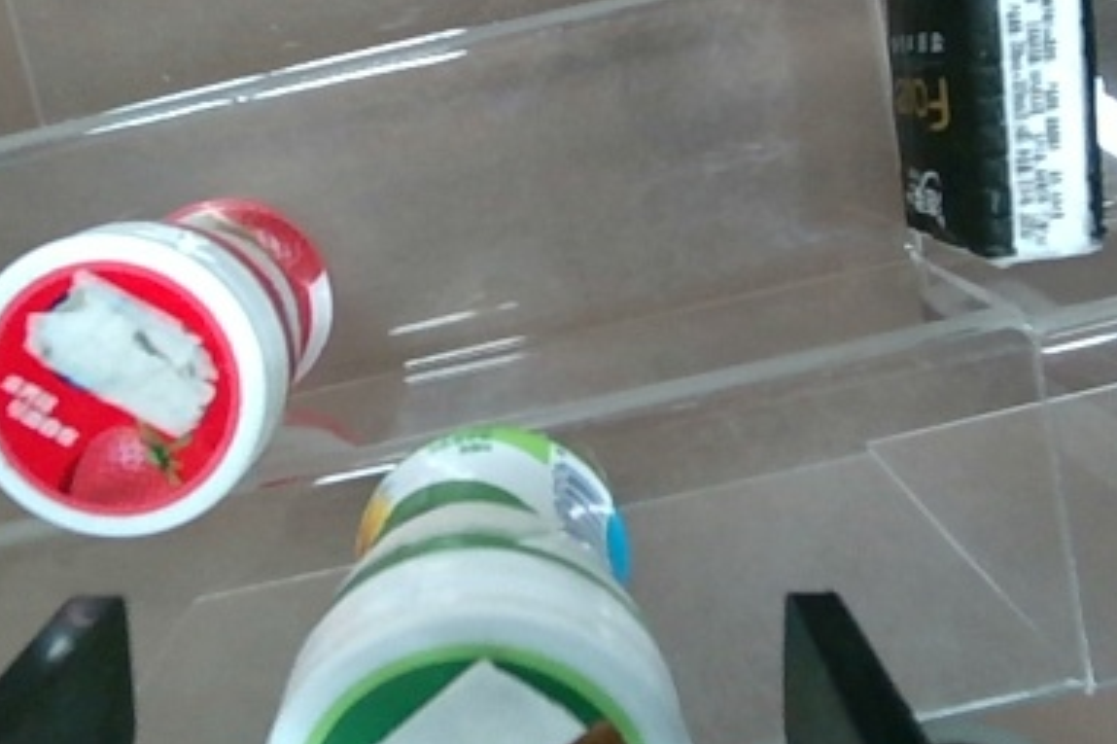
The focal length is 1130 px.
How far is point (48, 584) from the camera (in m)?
0.23
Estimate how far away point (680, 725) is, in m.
0.14
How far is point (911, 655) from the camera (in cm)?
22.6
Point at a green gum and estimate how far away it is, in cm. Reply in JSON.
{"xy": [482, 719], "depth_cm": 13.5}
